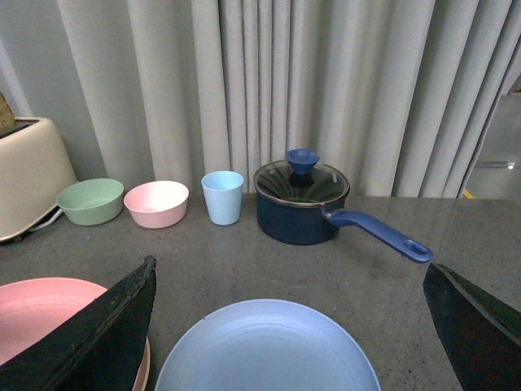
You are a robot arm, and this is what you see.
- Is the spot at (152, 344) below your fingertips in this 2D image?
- Yes.
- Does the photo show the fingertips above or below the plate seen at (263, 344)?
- Above.
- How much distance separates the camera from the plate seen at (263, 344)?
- About 387 mm.
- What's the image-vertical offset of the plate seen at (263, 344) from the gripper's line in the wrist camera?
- Down: 274 mm.
